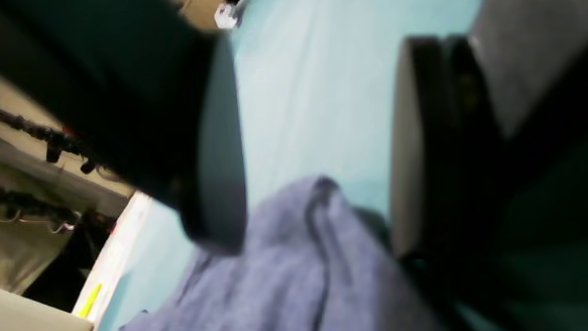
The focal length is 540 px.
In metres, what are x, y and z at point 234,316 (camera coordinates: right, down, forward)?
(-0.023, 0.058, 0.206)

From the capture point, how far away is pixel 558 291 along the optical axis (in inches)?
3.47

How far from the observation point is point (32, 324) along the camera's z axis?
775mm

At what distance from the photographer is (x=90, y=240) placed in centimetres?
201.3

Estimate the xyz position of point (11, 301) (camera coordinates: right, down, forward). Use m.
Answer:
(-0.396, 0.191, 0.783)

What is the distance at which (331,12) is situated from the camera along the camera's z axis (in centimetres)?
32.4

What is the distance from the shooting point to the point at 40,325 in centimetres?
78.0

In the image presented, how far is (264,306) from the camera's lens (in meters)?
0.177

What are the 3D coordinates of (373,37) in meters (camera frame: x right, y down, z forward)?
(0.034, -0.054, 0.227)

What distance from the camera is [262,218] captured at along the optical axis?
8.64 inches

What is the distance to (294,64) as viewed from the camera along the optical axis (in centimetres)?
35.4

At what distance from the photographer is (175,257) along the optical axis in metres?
0.424
